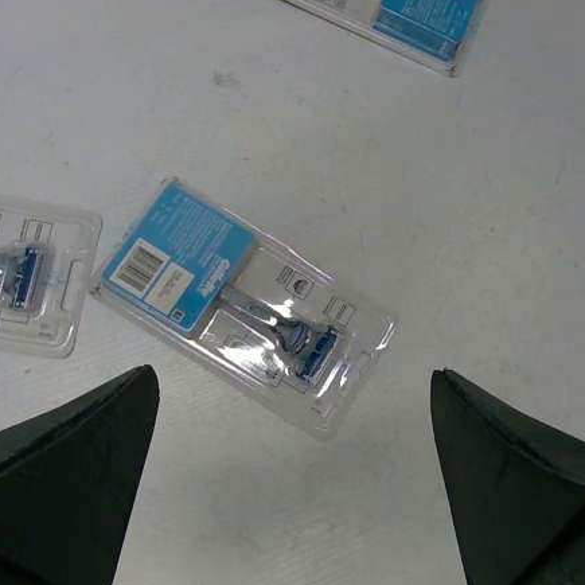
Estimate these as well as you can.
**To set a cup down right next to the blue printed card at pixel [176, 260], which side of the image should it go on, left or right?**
left

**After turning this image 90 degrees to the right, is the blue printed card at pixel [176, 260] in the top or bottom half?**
top

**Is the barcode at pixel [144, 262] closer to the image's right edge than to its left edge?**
no

